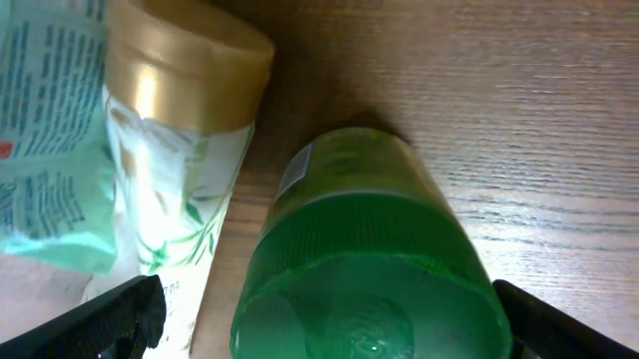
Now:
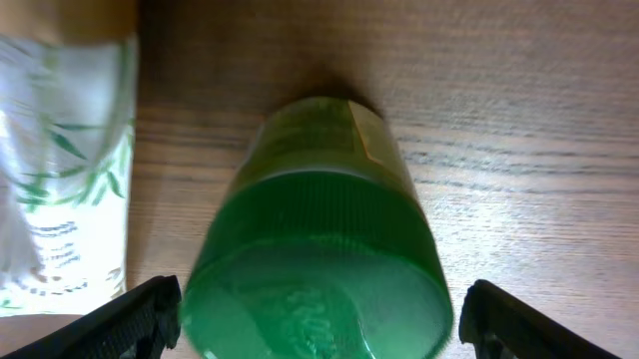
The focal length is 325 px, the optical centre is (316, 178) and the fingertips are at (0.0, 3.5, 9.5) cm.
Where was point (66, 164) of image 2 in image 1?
[189, 230]
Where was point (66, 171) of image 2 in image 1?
[187, 236]
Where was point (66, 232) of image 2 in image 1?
[171, 291]
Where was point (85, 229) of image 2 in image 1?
[182, 288]
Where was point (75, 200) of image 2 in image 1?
[186, 261]
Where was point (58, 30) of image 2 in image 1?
[213, 122]
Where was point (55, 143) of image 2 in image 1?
[187, 213]
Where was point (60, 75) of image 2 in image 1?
[207, 157]
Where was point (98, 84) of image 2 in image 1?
[227, 162]
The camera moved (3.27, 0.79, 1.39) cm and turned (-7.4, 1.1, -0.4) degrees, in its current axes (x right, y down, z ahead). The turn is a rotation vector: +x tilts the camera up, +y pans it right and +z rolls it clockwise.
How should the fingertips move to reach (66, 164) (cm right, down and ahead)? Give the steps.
Match in image 1: (189, 230)
Lens distortion: small
With the camera's turn undone = (189, 230) rotated by (7.4, -1.1, 0.4) degrees = (183, 187)
Parallax in x = 183 - 66 = 117 px
Pixels from centre = 183 - 316 = -133 px
Depth = (focal length × move right - pixels from centre × move ahead) / parallax = (325 × 3.27 - (-133) × 1.39) / 117 = (1062.75 - (-184.87)) / 117 = 1247.62 / 117 = 10.7 cm
Right of the camera ≈ -8.4 cm
Down from the camera ≈ -0.5 cm
From the fingertips = (right, down, depth) - fingertips = (-8.4, -0.5, 10.7) - (0.0, 3.5, 9.5) = (-8.4, -4.0, 1.2) cm
Between the fingers? no
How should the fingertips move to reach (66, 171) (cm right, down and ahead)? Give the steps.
Match in image 1: (187, 236)
Lens distortion: small
With the camera's turn undone = (187, 236) rotated by (7.4, -1.1, 0.4) degrees = (181, 193)
Parallax in x = 181 - 66 = 115 px
Pixels from centre = 181 - 316 = -135 px
Depth = (focal length × move right - pixels from centre × move ahead) / parallax = (325 × 3.27 - (-135) × 1.39) / 115 = (1062.75 - (-187.65)) / 115 = 1250.4 / 115 = 10.9 cm
Right of the camera = (x - centre x) × depth / focal length = (66 - 316) × 10.9 / 325 = -8.4 cm
Down from the camera = (y - centre y) × depth / focal length = (171 - 178) × 10.9 / 325 = -0.2 cm
From the fingertips = (right, down, depth) - fingertips = (-8.4, -0.2, 10.9) - (0.0, 3.5, 9.5) = (-8.4, -3.7, 1.4) cm
Between the fingers? no
